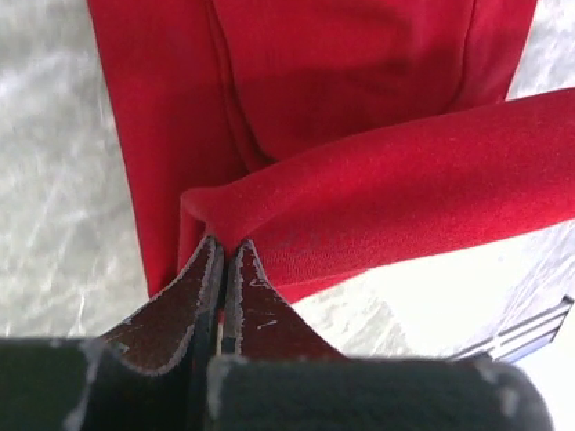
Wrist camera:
Question: Estimate depth: the spot at (366, 263). Reply in plain English.
Answer: Roughly 181 millimeters from the viewpoint.

Question: Estimate depth: the spot at (440, 288). Reply in plain English.
Answer: Roughly 484 millimeters from the viewpoint.

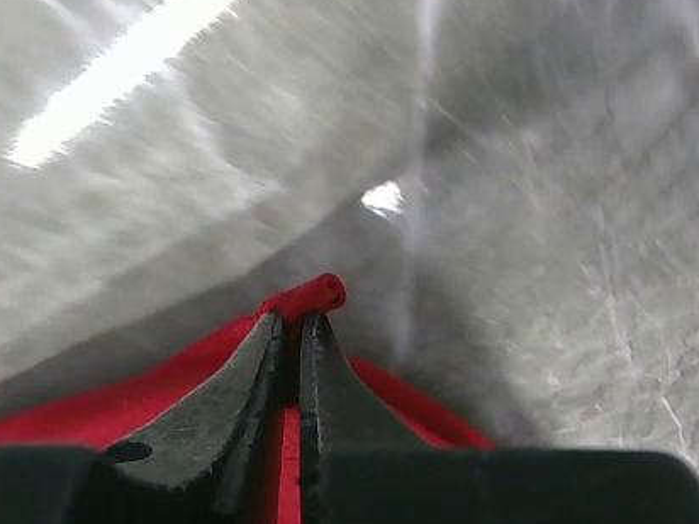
Question: Estimate depth: the spot at (270, 63). Reply in plain English.
Answer: Roughly 155 millimeters from the viewpoint.

Question: Estimate depth: the spot at (589, 119). Reply in plain English.
Answer: Roughly 153 millimeters from the viewpoint.

